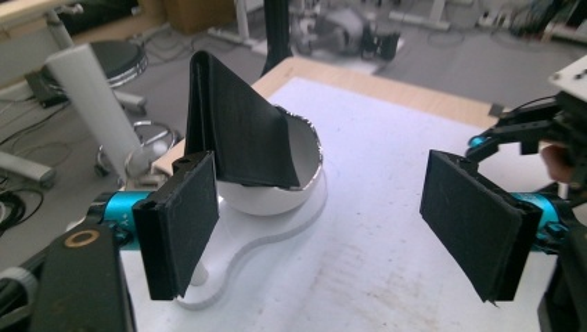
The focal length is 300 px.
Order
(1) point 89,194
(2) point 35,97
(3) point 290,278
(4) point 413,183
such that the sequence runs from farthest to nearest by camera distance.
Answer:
(2) point 35,97 → (1) point 89,194 → (4) point 413,183 → (3) point 290,278

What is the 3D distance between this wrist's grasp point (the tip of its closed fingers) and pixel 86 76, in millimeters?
131

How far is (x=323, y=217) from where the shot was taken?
1.249 feet

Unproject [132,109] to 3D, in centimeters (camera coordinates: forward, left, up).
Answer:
(165.1, 89.2, 31.1)

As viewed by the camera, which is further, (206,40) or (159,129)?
(206,40)

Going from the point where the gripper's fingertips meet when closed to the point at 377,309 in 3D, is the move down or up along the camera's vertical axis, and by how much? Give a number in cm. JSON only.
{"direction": "down", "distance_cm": 13.7}

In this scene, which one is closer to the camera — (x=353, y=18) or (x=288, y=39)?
(x=288, y=39)

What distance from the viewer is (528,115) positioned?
322 millimetres

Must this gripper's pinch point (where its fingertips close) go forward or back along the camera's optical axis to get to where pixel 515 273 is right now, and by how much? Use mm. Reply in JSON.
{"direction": "back", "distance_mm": 43}

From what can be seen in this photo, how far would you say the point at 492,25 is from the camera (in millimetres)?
2357

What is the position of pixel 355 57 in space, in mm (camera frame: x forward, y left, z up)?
(1965, -402, 713)

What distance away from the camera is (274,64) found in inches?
56.82

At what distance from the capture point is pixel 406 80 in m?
1.803

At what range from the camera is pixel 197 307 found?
301 mm

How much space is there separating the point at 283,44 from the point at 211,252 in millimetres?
1226

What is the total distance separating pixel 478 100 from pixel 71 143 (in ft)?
7.098

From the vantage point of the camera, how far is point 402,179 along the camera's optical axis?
16.72 inches

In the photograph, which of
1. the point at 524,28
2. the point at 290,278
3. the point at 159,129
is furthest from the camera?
the point at 524,28

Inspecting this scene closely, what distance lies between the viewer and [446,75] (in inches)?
72.32

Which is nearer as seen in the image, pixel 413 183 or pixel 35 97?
pixel 413 183

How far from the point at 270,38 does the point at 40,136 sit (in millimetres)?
1303

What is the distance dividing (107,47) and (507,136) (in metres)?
1.204

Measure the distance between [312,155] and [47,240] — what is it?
49.11 inches

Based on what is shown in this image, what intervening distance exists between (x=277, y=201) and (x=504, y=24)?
2.858 metres

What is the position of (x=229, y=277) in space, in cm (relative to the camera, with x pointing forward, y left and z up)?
(32.5, 7.0, -12.1)

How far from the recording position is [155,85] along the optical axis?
1.857 meters

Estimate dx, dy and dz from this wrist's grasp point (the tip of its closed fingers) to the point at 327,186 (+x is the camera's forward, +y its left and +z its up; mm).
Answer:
(298, -36, -20)
